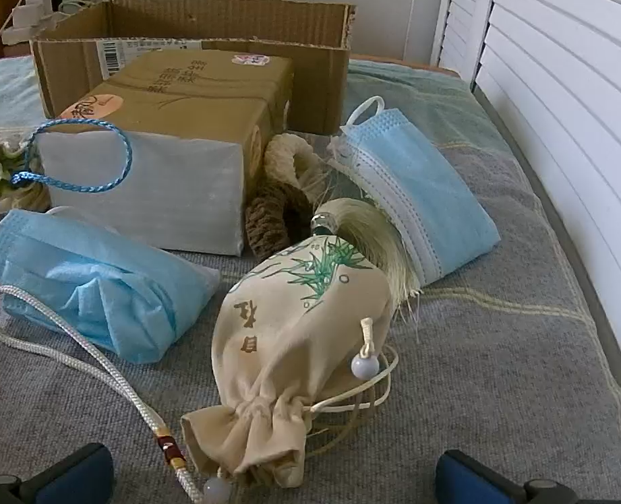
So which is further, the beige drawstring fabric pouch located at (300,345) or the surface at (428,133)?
surface at (428,133)
